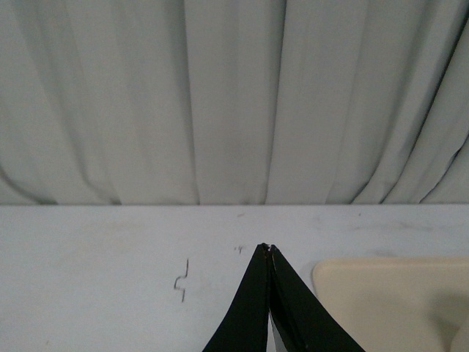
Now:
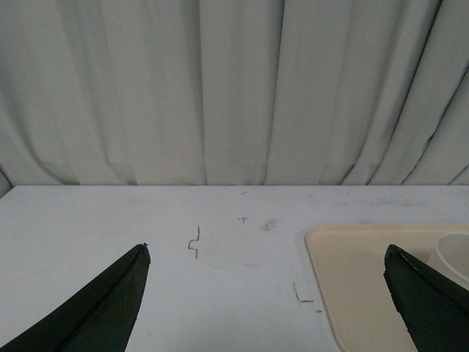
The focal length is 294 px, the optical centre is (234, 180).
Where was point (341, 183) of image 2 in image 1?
[351, 202]
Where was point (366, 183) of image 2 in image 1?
[380, 202]
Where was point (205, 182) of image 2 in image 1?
[198, 202]
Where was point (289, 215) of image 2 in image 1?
[293, 244]
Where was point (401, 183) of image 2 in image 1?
[421, 202]
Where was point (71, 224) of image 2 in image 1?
[40, 256]
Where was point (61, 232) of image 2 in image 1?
[28, 267]
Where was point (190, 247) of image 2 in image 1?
[176, 286]
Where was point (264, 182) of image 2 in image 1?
[265, 201]
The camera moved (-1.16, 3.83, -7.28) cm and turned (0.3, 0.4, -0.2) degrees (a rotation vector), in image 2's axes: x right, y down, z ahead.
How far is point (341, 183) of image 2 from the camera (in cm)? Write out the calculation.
Match in image 1: (351, 202)
Lens distortion: small
Without the rotation = (351, 202) rotated by (-0.3, -0.4, 0.2) degrees = (349, 204)
Shift in y = 204 - 183 = 21 px
Pixels from centre = 204 - 180 = 24 px
Depth = (focal length · move down - pixels from centre · move ahead) / shift = (294 · 3.83 - 24 · (-7.28)) / 21 = (1126.02 - (-174.72)) / 21 = 1300.74 / 21 = 61.9 cm
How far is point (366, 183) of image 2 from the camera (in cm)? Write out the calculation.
Match in image 1: (380, 202)
Lens distortion: small
Without the rotation = (380, 202) rotated by (-0.3, -0.4, 0.2) degrees = (377, 204)
Shift in y = 204 - 183 = 21 px
Pixels from centre = 204 - 180 = 24 px
Depth = (focal length · move down - pixels from centre · move ahead) / shift = (294 · 3.83 - 24 · (-7.28)) / 21 = (1126.02 - (-174.72)) / 21 = 1300.74 / 21 = 61.9 cm
